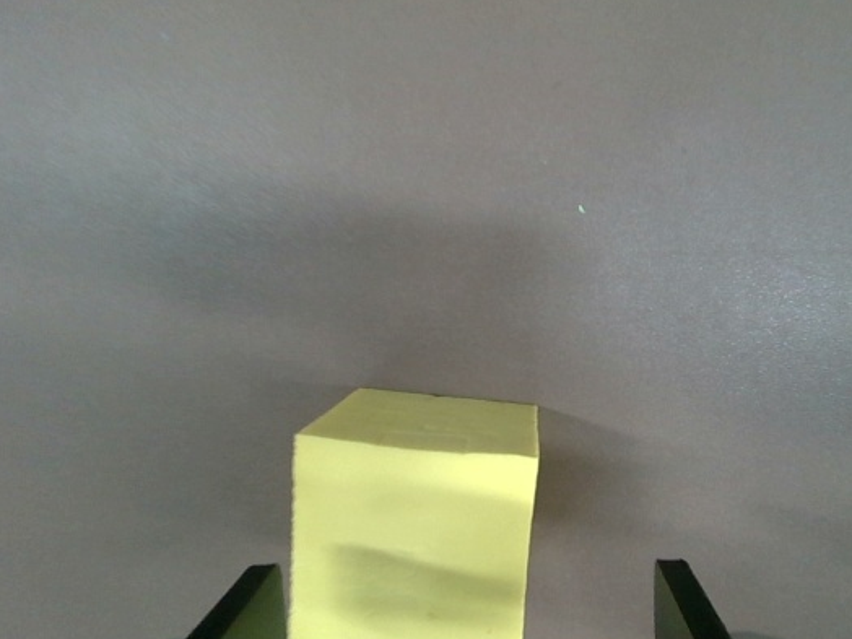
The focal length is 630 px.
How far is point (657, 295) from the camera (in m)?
0.209
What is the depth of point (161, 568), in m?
0.227
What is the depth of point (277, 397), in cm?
21.8
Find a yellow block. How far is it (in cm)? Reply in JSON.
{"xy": [415, 486], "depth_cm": 15.9}
